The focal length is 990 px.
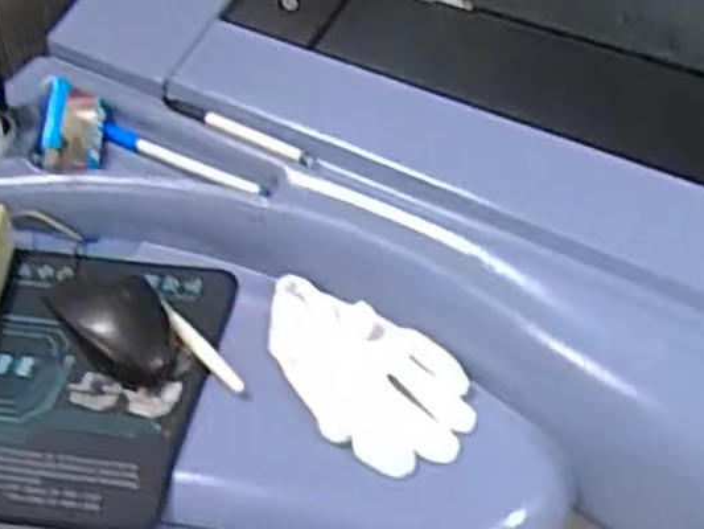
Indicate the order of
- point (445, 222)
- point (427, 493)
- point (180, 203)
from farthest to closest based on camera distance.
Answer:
1. point (180, 203)
2. point (445, 222)
3. point (427, 493)

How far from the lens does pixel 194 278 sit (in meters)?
0.656

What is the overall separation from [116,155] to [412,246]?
0.230 m

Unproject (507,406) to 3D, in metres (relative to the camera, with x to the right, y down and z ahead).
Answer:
(0.093, 0.085, 0.597)

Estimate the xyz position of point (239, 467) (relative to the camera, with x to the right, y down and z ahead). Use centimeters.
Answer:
(-6.5, 11.7, 57.1)

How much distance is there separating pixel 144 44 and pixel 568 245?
769 millimetres

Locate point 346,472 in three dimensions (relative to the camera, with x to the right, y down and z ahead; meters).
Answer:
(-0.003, 0.116, 0.555)

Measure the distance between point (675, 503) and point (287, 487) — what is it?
8.48 inches

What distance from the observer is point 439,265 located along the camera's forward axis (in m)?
0.616

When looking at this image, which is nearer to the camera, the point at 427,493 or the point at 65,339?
the point at 427,493

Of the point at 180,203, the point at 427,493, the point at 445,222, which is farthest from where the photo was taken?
the point at 180,203

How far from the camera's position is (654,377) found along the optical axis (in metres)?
0.561

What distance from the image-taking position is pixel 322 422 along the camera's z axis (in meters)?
0.572

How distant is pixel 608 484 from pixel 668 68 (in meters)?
0.255

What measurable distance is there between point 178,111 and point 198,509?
0.287 meters

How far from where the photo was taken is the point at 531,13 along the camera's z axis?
0.657 metres

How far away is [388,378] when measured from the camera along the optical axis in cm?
59.0

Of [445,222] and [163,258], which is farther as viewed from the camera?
[163,258]

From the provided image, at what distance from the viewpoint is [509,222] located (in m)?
0.592

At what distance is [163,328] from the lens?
0.609 metres

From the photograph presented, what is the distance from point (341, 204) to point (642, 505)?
10.09 inches

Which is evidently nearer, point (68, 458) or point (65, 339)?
point (68, 458)

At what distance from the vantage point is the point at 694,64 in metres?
0.618
